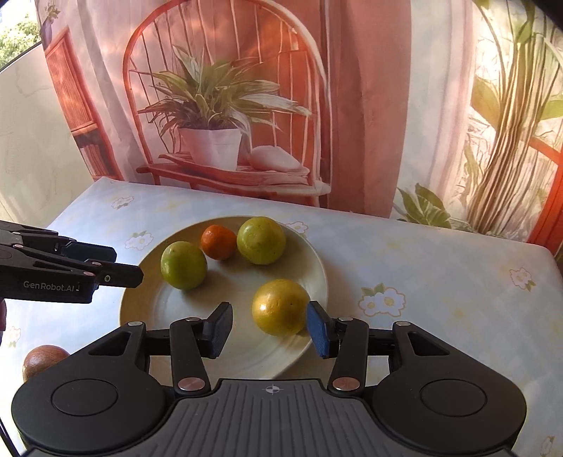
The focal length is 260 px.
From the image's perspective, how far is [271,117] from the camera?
36.7cm

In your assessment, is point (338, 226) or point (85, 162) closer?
point (338, 226)

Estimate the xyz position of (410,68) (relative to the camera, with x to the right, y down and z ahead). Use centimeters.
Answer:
(18.0, -23.0, 24.2)

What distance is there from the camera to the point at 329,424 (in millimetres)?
45

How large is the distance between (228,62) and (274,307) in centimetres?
34.7

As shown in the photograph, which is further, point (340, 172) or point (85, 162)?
point (85, 162)

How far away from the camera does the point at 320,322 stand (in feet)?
0.35

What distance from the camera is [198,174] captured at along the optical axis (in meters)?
0.52

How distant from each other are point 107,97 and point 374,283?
24.69 inches

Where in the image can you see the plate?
[225, 351]

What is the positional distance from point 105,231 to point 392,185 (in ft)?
1.52

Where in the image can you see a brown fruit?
(42, 355)

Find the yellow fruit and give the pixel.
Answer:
(279, 306)

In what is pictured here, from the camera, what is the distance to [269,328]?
194 mm

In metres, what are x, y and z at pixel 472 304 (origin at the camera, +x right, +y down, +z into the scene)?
(0.202, 0.057, 0.200)

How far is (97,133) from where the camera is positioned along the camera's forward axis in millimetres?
526

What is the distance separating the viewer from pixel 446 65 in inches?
8.43

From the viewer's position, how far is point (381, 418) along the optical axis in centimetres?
4.4

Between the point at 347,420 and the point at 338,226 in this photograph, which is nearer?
the point at 347,420

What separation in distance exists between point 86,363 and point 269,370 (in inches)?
5.61
